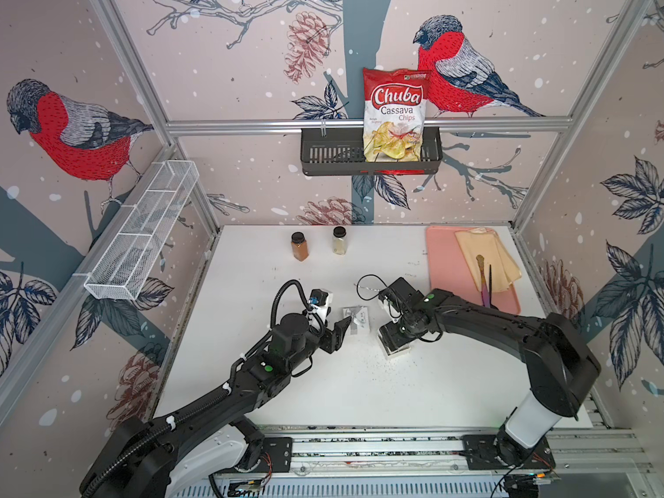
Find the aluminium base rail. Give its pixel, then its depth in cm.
(623, 452), 75.9 cm
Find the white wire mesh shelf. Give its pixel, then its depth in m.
(125, 267), 0.716 m
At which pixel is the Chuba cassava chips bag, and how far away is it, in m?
(395, 101), 0.843 m
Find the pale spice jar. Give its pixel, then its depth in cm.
(339, 239), 108.3 cm
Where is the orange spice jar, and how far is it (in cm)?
(299, 246), 107.2 cm
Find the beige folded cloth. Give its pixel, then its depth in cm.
(477, 241), 116.3 cm
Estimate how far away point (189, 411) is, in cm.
47.3
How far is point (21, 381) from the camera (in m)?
0.509
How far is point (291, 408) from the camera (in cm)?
82.4
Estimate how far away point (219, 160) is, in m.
1.061
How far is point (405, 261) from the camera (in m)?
1.120
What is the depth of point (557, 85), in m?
0.883
